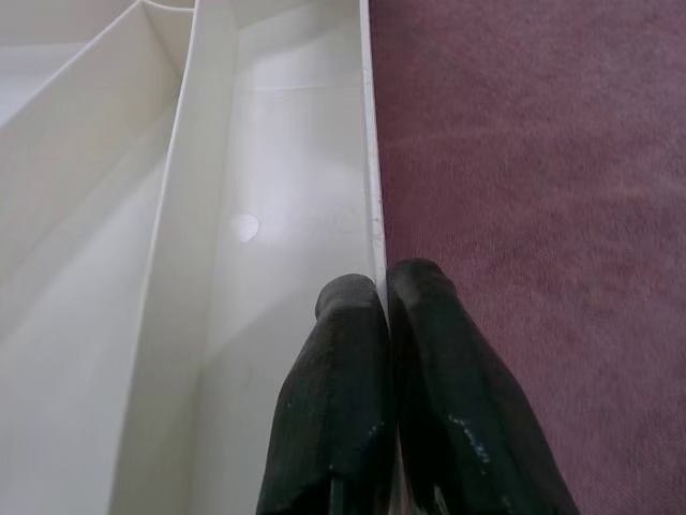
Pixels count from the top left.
Operator: Distance of the spot at pixel (x=168, y=60) from the lens, in centimeters? No need to be exact. Don't use digits.
Robot: twenty-one centimetres
Operator: How far into the scene is the spot at pixel (x=100, y=67), counting from the camera, in centimeters? No need to be exact. Don't use digits.
Robot: eighteen centimetres
Operator: I need to know which of the spot at pixel (x=460, y=321) and the spot at pixel (x=331, y=112) is farther from the camera.
Robot: the spot at pixel (x=331, y=112)
Operator: Estimate how far from the lens the spot at pixel (x=316, y=156) is. [centimeters] No need to be exact. Don't use digits.
Robot: eighteen centimetres
Operator: Quick check: how far is the spot at pixel (x=316, y=156) from the spot at pixel (x=100, y=67), in centimeters? No need to be exact. Don't use digits.
Robot: ten centimetres
